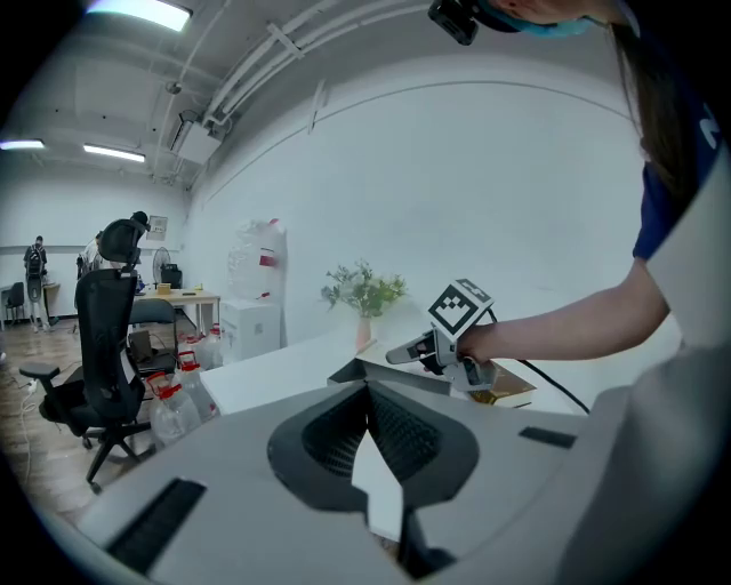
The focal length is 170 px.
**Question:** Quick sanity check: point (503, 377) more than 0.2 m out from the camera?
**Answer:** yes

**Question:** How far from point (250, 355) is point (503, 377) in m?
**Answer:** ~1.159 m

**Question:** what depth is point (296, 338) at
I need it in m.
**Answer:** ~1.010 m

**Question:** Camera-to-point (330, 355) range in m?
**Answer:** ~0.574 m

**Question:** Less than 0.27 m from the camera: is that where point (330, 302) is?
**Answer:** no

**Question:** If you measured straight from point (330, 302) to point (368, 306) with a ruler, what would you get in m?
**Answer:** ~0.138 m

**Question:** Checking: how far is point (511, 182) from my camera right now in m?
**Answer:** ~0.482 m

